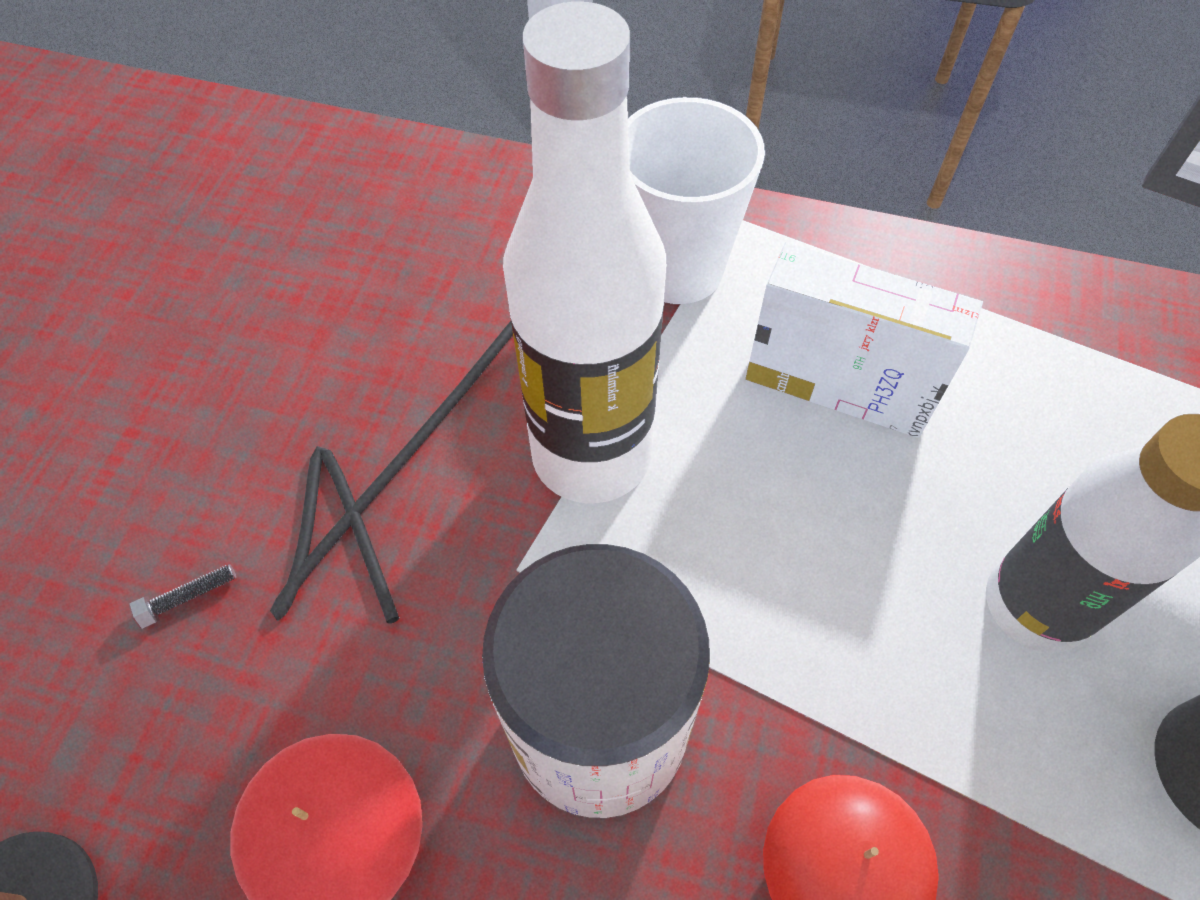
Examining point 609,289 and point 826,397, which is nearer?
point 609,289

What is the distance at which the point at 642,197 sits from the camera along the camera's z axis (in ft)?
1.42

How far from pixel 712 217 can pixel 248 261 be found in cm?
26.9

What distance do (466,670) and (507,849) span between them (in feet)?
0.25

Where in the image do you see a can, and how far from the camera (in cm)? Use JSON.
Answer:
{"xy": [597, 675], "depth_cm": 28.9}

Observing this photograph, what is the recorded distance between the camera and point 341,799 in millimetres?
318

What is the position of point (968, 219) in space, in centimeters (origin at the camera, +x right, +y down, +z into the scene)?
(72.3, -45.2, 180.0)

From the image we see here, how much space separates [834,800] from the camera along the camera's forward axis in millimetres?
325

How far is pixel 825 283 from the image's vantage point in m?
0.41

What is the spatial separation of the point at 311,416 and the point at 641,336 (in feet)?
0.69

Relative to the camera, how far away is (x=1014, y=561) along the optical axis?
0.39 metres

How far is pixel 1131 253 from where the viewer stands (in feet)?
5.75

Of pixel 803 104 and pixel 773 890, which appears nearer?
pixel 773 890

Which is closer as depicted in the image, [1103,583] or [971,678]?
[1103,583]

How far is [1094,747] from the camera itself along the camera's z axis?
38.2 centimetres

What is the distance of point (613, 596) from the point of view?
0.30m

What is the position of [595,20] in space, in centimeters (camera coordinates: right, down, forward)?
(-0.1, -12.2, 26.0)

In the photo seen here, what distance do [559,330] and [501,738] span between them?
0.582ft
